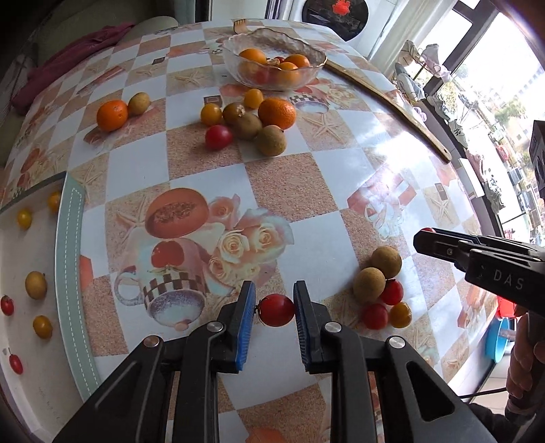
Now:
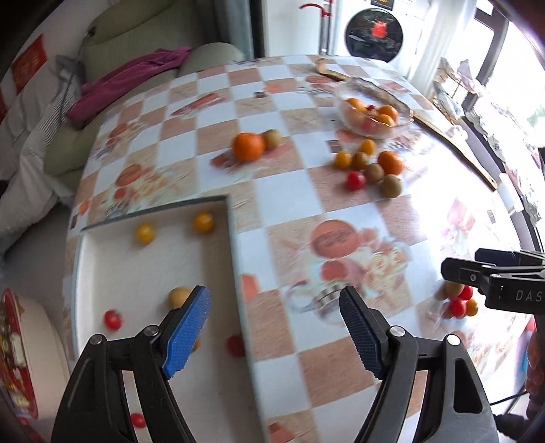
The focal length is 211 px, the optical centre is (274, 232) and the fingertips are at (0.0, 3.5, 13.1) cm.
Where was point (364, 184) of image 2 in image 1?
[231, 140]
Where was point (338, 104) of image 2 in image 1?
[228, 56]
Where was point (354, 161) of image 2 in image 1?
[224, 114]
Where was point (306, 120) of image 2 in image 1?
[192, 79]
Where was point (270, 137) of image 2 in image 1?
[137, 101]
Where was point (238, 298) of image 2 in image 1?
[58, 286]
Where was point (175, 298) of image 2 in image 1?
[30, 283]
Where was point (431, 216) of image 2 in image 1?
[341, 182]
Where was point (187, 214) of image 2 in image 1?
[46, 196]
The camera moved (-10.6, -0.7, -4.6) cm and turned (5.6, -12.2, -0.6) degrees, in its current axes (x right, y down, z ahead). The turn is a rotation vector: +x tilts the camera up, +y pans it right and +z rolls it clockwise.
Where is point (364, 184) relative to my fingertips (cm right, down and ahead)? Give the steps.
Match in image 1: (231, 140)
Lens distortion: too large to triangulate
Estimated depth ≈ 23.5 cm
Right of the camera ≈ 11.0 cm
Down from the camera ≈ -5.9 cm
Offset = (right, down, depth) − fingertips = (11.0, -5.9, 23.5) − (0.0, 3.5, 13.1) = (11.0, -9.4, 10.4) cm
Between the fingers? no
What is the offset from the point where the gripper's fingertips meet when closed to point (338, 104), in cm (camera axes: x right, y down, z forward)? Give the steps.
Match in image 1: (228, 56)
Lens distortion: too large to triangulate
Estimated depth ≈ 24.5 cm
Right of the camera ≈ 9.0 cm
Down from the camera ≈ -18.0 cm
Offset = (right, down, depth) − fingertips = (9.0, -18.0, 24.5) − (0.0, 3.5, 13.1) = (9.0, -21.5, 11.4) cm
Between the fingers? no
